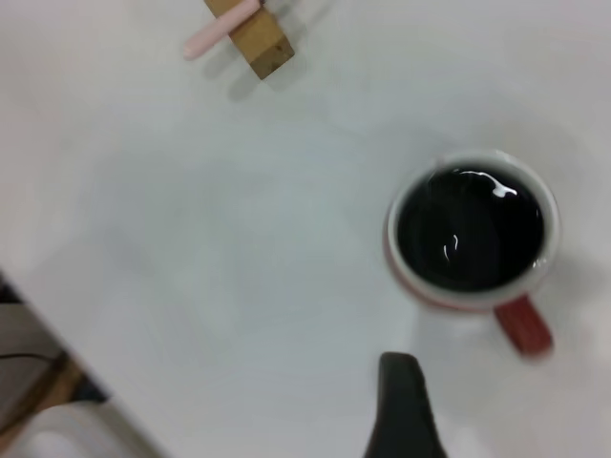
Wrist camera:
What's the camera's distance to the surface at (432, 105), in centimeters? Digits only.
38.3
How far into the scene is the surface at (136, 174), counting from the camera, in centimeters? Digits only.
42.7
Please tell me the depth of the surface at (575, 132) as seen from the camera. Answer in centimeters. Digits only.
36.5
How far back from the lens is the surface at (39, 128), in centimeters? Digits only.
45.0
Determine whether the surface at (296, 345) or the surface at (23, 170) is closer to the camera.
surface at (296, 345)
Need depth of the surface at (344, 393) from the camera. Answer in centimeters. Digits only.
37.4
Give the 3D distance separating the surface at (344, 393) and the surface at (23, 170). Answer in centimeters. Digits only.
29.4
